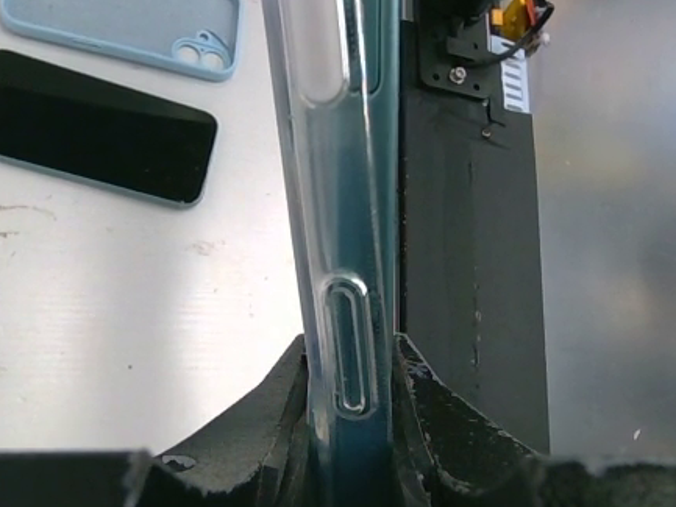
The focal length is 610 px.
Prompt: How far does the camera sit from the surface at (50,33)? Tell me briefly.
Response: Somewhere near 15.6 inches.

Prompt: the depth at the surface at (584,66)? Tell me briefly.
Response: 23.0 inches, roughly.

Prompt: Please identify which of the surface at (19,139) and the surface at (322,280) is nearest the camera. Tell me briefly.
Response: The surface at (322,280), it seems.

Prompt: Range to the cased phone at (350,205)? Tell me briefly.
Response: Approximately 3.2 inches.

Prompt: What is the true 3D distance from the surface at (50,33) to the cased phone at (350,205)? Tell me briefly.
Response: Just about 15.2 inches.

